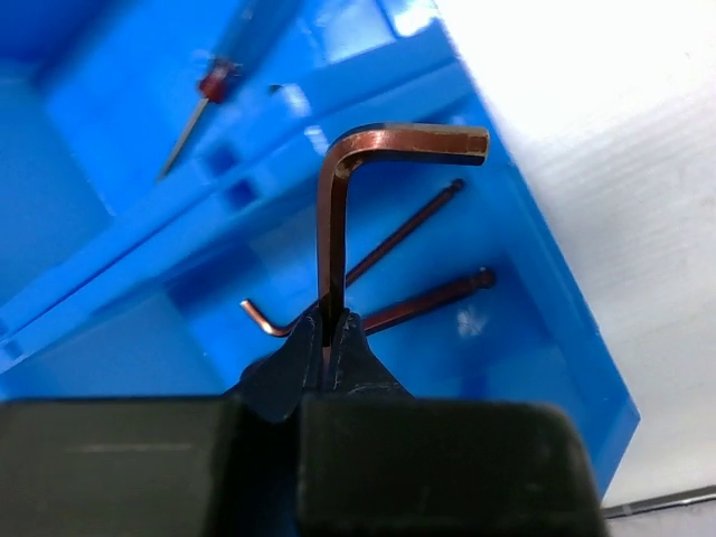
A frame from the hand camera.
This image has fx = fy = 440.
### I'd like to know which is nearer the camera: the point at <426, 399> or the point at <219, 356>. Tell me briefly.
The point at <426, 399>, it seems.

### I'd like to know which is nearer the camera: the point at <60, 112> or the point at <207, 251>. Tell me briefly.
The point at <207, 251>, it seems.

### I'd like to know which is nearer the camera: the point at <227, 335> or the point at <690, 119>. Tell me briefly.
The point at <690, 119>, it seems.

